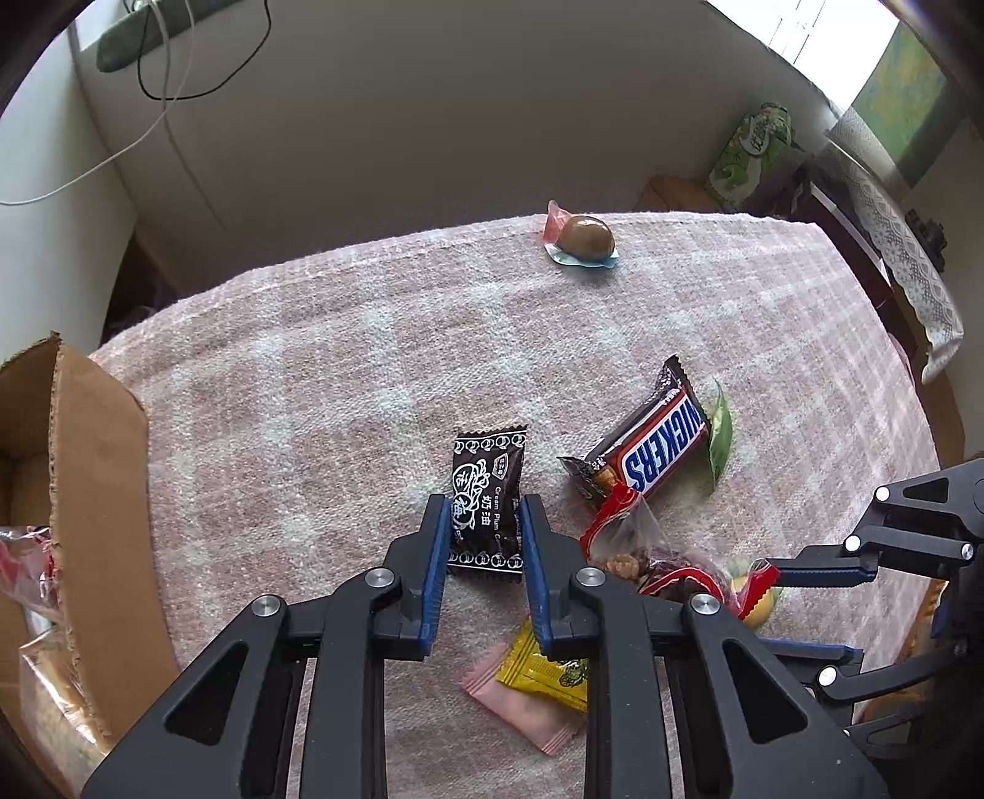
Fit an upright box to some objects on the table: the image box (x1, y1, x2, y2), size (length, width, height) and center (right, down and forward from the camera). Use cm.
green wrapped candy: [709, 379, 733, 487], [3.9, 1.7, 1.5], [10.0, 1.6, 14.6] cm

